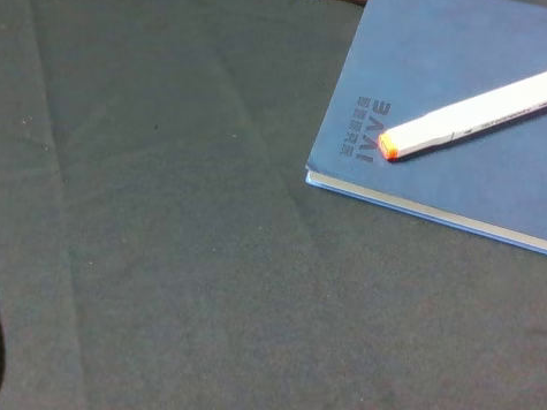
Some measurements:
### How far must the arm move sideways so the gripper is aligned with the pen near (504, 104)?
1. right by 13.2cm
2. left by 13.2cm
1.

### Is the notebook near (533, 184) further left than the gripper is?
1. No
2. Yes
1.

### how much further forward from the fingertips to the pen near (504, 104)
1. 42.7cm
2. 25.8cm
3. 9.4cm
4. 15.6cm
2.

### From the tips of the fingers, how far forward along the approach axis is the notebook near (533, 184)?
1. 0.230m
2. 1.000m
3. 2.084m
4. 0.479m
1.

